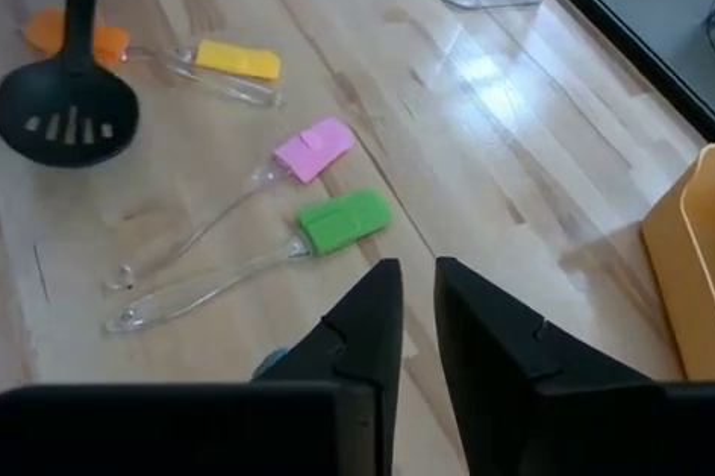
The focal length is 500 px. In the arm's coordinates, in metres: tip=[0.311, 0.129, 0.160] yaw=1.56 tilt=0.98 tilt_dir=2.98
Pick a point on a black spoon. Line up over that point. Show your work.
Black spoon: pixel (67, 105)
Going straight down, the gripper lands at: (326, 431)
Error right in the image ~ -0.162 m
Error up in the image ~ 0.150 m
Image right, in the arm's axes = (cos(yaw), sin(yaw)) = (cos(1.56), sin(1.56)) = (0.011, 1.000)
Image up, in the arm's axes = (-sin(yaw), cos(yaw)) = (-1.000, 0.011)
Move = error right * image right + error up * image up = -0.162 * (0.011, 1.000) + 0.150 * (-1.000, 0.011) = (-0.152, -0.160) m
New position = tip + move = (0.311, 0.129) + (-0.152, -0.160) = (0.159, -0.031) m
Distance to move = sqrt((-0.152)**2 + (-0.160)**2) = 0.221 m
Lined up before the move (within 0.02 m)? 0.221 >= 0.02, so no
